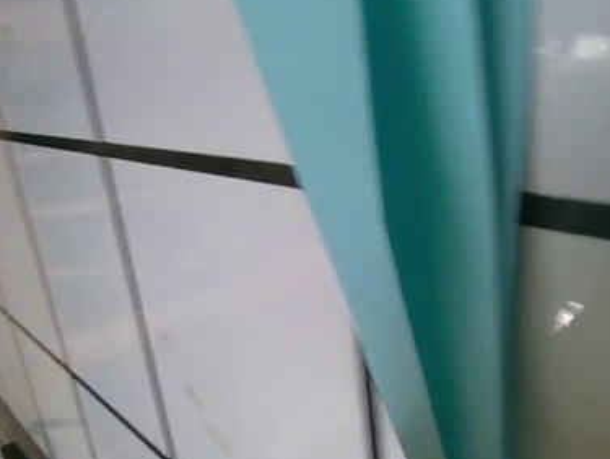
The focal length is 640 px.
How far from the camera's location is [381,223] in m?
0.083

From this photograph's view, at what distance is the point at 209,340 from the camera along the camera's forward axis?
0.155 meters

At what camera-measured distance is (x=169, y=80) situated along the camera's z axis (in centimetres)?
13.6

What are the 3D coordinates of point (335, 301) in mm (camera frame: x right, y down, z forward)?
(5, 12, 109)

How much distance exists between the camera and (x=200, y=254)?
14.6 centimetres

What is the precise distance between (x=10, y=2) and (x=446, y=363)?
0.602ft

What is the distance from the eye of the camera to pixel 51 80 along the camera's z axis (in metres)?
0.194

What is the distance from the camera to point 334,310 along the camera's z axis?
0.110m

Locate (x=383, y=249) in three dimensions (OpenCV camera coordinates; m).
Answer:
(0.010, 0.003, 0.084)

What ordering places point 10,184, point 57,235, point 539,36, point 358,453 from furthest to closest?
1. point 10,184
2. point 57,235
3. point 358,453
4. point 539,36

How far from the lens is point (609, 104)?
0.062 m

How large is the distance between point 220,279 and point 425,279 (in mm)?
70

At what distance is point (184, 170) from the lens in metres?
0.141

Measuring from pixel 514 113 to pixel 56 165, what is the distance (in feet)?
0.578

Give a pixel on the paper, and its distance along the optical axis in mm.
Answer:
(396,161), 80 mm

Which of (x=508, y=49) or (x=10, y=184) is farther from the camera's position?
(x=10, y=184)

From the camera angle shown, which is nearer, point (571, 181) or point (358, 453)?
point (571, 181)
